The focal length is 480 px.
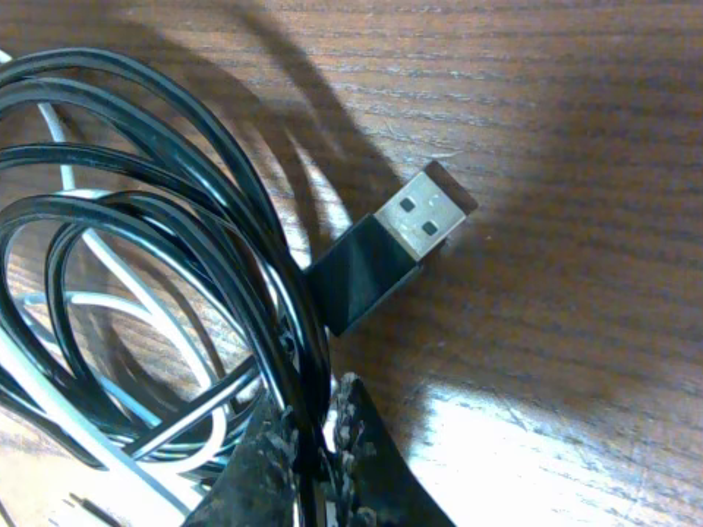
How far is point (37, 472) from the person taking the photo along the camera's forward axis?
0.533ft

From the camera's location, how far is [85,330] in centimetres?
13.5

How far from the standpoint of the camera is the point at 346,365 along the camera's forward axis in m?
0.108

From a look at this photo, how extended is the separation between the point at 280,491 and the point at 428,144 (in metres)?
0.064

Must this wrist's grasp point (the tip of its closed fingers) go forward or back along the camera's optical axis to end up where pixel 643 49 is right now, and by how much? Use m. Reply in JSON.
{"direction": "back", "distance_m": 0.017}

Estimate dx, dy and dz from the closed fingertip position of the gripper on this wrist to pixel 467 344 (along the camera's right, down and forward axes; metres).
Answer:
(0.033, -0.018, 0.003)

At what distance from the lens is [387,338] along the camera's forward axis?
103 mm

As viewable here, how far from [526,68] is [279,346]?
64 millimetres

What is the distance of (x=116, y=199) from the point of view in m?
0.092

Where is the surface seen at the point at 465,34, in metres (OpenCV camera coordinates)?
(0.020, -0.040, 0.085)

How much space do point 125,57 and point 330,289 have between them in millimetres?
64

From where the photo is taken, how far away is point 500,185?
0.290 ft

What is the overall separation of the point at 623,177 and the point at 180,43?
92 mm

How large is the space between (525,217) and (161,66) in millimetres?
86

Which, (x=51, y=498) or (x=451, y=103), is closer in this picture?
(x=451, y=103)

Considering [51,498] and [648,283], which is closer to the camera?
[648,283]

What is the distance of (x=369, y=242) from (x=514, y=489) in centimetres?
5.9

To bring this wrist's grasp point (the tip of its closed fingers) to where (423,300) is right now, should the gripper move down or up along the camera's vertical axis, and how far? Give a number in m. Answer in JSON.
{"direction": "up", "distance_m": 0.027}

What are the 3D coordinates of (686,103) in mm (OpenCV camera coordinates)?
(50, -24, 77)

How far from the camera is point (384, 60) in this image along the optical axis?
0.295 feet

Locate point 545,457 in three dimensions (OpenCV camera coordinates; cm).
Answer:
(3.8, 3.8, 9.7)

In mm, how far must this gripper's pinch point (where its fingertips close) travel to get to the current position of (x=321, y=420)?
10

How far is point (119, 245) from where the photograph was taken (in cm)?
12.2

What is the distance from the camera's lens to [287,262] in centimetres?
8.8
